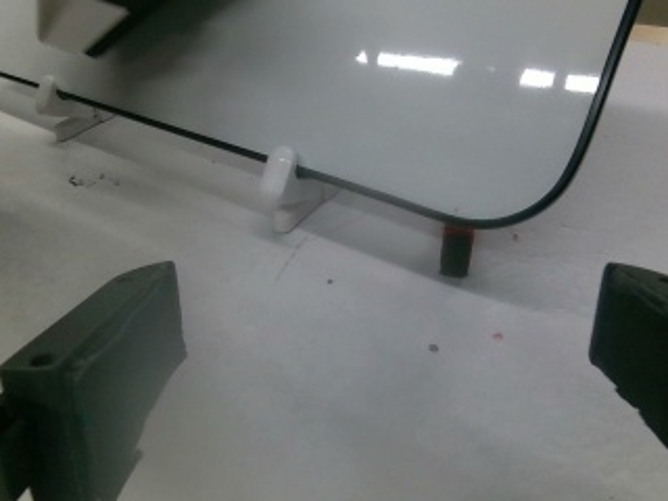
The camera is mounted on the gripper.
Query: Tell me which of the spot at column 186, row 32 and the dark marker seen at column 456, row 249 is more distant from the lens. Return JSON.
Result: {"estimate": "spot at column 186, row 32"}
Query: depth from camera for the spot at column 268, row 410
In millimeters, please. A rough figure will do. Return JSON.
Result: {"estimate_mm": 139}
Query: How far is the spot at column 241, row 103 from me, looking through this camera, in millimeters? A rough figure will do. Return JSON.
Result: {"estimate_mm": 192}
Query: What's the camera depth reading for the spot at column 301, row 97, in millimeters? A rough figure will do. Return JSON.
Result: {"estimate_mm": 178}
